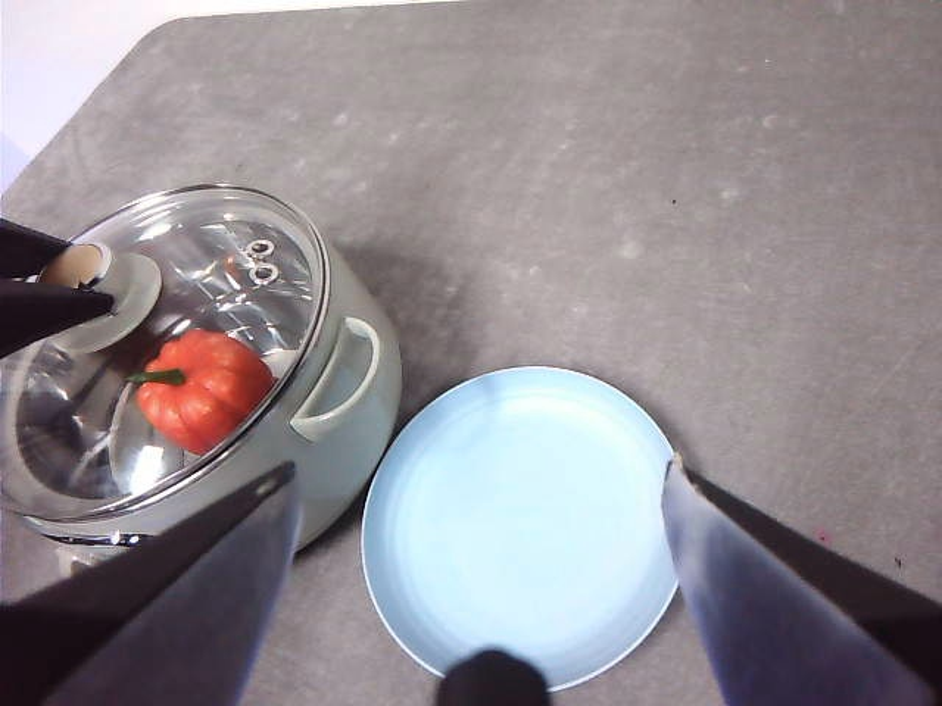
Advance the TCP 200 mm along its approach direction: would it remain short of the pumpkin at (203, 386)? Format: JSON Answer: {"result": true}
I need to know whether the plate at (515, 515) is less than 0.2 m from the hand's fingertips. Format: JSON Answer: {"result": false}
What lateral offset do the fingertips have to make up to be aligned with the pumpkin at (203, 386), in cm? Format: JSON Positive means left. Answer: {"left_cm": 17.1}
